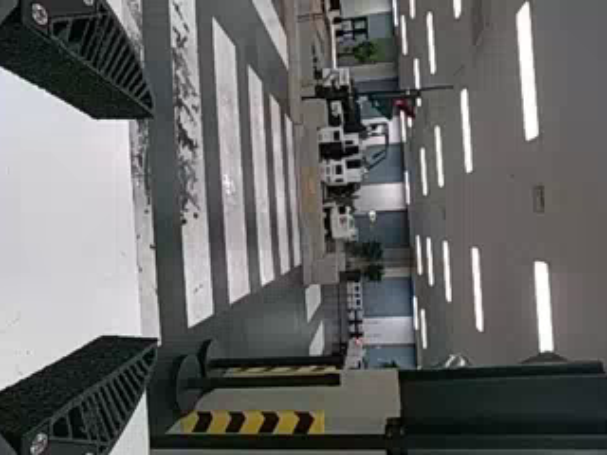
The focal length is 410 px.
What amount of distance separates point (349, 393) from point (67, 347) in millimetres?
2263

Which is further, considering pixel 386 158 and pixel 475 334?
pixel 386 158

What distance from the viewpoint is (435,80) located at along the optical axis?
815.4 centimetres

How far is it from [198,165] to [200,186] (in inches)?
5.49

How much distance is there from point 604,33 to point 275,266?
3.564m

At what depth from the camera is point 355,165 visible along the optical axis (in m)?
10.089

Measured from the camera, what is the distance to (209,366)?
262.3cm

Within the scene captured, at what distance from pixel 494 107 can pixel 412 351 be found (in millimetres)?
9951

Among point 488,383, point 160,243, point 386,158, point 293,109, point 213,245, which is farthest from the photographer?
point 386,158

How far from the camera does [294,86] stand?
6.502 m

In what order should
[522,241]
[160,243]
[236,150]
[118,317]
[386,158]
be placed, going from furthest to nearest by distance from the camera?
[386,158] > [522,241] > [236,150] > [160,243] > [118,317]

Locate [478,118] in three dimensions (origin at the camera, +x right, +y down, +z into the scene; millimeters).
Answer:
(2396, -1492, 5572)

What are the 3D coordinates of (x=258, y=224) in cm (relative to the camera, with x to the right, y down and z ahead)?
(-44.5, -2.9, 413.9)

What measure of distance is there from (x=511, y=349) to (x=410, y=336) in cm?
876.3

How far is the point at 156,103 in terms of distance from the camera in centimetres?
224.2

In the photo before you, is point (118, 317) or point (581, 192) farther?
point (581, 192)

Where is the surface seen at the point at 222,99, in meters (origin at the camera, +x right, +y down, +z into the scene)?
(-0.643, -1.024, 3.289)

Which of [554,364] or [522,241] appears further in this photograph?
[522,241]

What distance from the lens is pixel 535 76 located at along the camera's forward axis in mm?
3701

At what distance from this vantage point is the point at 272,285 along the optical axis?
4517 mm

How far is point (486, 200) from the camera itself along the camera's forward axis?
5455 millimetres

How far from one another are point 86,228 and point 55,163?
8.5 centimetres

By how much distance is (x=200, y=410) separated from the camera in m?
2.339
